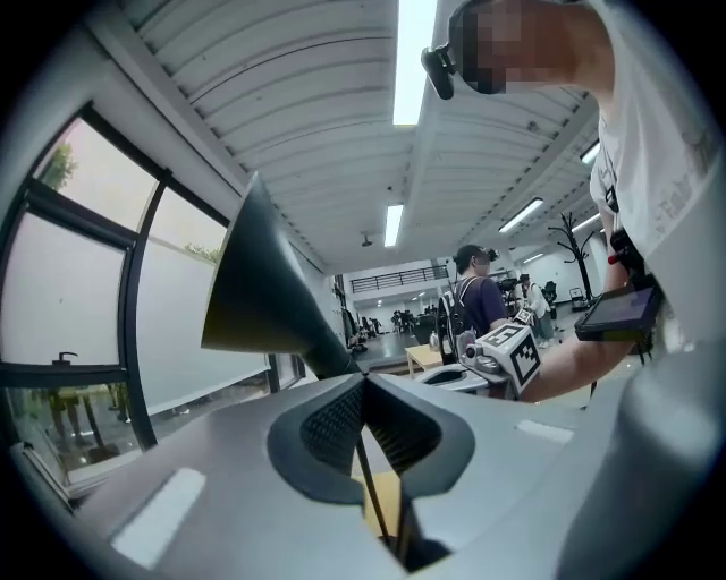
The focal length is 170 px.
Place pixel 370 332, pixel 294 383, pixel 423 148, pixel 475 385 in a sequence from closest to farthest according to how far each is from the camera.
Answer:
1. pixel 475 385
2. pixel 423 148
3. pixel 294 383
4. pixel 370 332

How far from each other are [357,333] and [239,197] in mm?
4056

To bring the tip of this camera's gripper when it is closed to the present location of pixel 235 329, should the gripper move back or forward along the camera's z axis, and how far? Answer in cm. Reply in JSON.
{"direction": "back", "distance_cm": 2.3}

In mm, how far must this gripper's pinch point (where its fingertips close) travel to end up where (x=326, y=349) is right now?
68

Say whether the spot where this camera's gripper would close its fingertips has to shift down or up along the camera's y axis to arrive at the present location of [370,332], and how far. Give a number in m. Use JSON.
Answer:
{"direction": "down", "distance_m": 1.139}

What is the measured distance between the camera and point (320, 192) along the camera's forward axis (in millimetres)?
1948

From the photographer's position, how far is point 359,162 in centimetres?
159.9

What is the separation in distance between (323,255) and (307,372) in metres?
2.51

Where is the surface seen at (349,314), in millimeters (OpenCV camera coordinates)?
(-305, 622, 4507)

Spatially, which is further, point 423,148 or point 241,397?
point 241,397

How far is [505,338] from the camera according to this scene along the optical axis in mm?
202

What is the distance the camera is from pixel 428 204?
2.47 meters

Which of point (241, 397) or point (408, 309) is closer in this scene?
point (241, 397)

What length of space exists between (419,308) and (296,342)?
504.0 centimetres

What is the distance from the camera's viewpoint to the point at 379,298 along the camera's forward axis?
4685mm

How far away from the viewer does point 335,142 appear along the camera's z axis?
1310 millimetres

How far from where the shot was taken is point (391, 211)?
2.02 m

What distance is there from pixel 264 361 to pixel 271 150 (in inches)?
96.22

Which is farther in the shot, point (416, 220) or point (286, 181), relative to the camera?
point (416, 220)

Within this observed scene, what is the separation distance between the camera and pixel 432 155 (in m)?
1.55

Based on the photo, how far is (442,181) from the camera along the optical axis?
197.4 cm

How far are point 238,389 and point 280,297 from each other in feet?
7.13

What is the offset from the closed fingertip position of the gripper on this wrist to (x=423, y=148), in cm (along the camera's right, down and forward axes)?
(58.6, -141.5, 119.2)

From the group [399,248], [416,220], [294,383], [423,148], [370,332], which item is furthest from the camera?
[370,332]

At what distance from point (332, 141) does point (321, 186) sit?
620 mm

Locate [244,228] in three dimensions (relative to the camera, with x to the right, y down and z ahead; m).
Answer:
(-0.062, -0.034, 0.078)

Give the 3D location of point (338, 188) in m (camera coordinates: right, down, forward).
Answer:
(-0.286, -1.291, 1.951)
